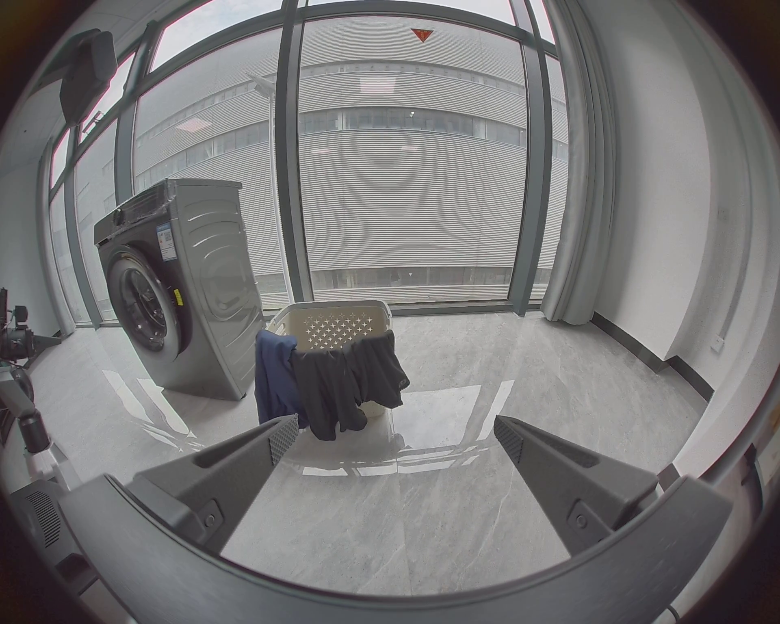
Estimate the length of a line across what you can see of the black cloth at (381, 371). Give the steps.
Real size ≈ 12.7 cm
Edge pixels: (356, 379), (400, 365)
Size in pixels = sqrt((400 - 356)^2 + (379 - 365)^2) = 46 px
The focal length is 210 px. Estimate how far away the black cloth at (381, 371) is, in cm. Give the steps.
Distance from the camera = focal length * real size / size in pixels = 210 * 12.7 / 46 = 58.0 cm
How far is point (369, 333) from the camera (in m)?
0.806
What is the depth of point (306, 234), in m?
1.193
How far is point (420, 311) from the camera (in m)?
1.398
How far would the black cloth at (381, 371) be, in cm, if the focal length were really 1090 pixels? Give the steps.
Distance from the camera = focal length * real size / size in pixels = 1090 * 12.7 / 46 = 300.9 cm
